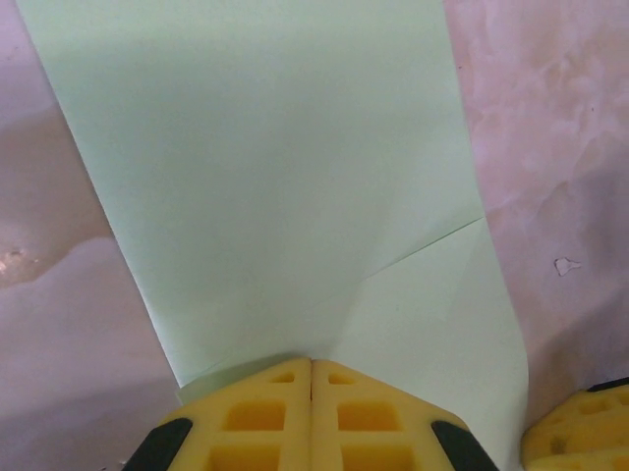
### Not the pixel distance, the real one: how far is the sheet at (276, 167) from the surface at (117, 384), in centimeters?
6 centimeters.

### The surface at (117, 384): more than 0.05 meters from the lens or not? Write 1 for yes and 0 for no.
1

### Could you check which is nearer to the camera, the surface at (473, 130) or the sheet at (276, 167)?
The sheet at (276, 167).

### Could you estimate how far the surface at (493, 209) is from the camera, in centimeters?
12 centimeters.

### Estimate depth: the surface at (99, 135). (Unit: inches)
3 inches.

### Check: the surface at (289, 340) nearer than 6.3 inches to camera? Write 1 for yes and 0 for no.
1

